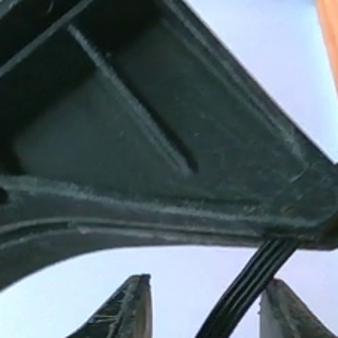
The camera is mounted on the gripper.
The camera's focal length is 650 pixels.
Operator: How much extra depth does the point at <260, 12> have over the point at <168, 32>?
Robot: 0.710 m
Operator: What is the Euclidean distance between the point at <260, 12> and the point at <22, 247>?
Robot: 0.749 m
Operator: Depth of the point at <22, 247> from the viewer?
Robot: 0.175 m
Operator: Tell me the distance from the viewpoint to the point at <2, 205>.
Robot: 0.157 m
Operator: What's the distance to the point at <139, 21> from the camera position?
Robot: 0.163 m
